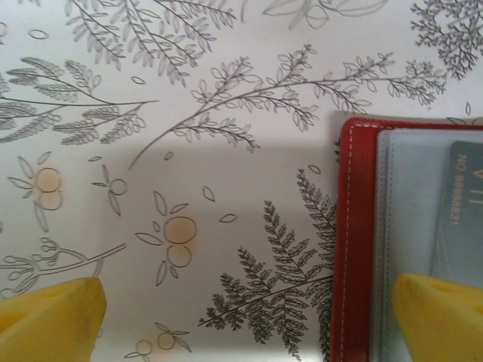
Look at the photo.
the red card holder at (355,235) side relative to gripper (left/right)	right
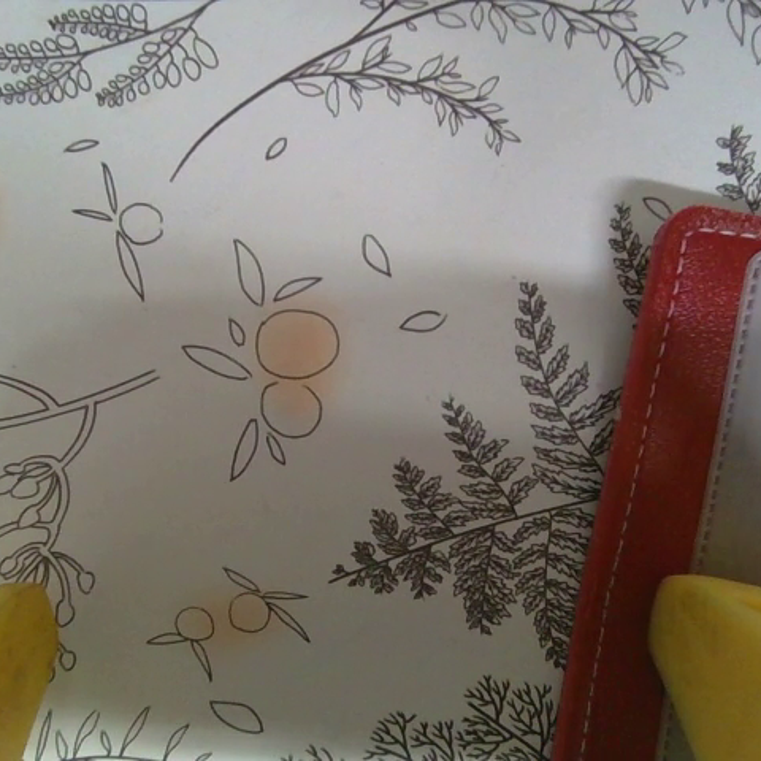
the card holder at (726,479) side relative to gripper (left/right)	right
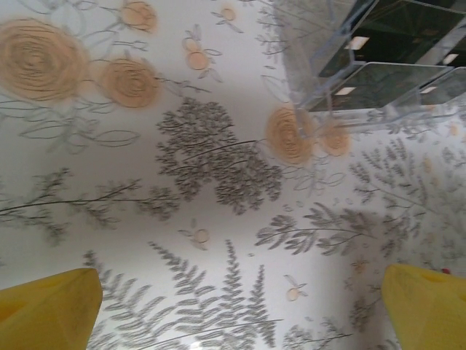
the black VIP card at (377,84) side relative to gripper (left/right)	right
